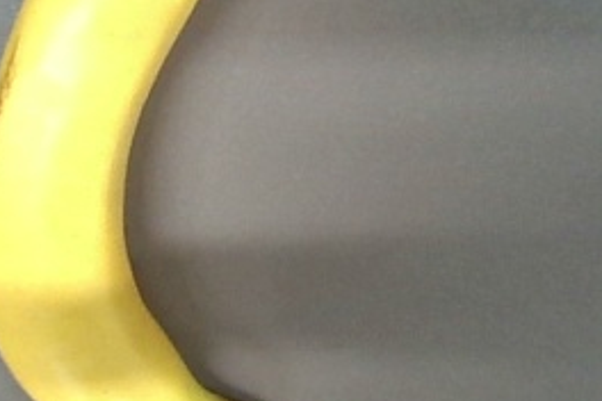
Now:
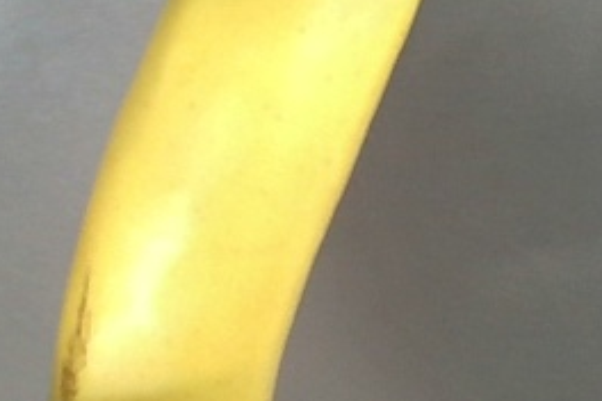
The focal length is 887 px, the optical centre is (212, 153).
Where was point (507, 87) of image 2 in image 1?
out of view
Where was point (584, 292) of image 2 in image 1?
out of view
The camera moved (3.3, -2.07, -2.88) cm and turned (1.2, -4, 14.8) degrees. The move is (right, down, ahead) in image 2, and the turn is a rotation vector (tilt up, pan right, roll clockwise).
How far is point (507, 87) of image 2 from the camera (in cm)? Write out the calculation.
Same point in image 1: out of view, so can't triangulate
Depth ~ 25.9 cm
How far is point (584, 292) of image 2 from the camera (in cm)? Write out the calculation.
Same point in image 1: out of view, so can't triangulate
Depth ~ 27.1 cm
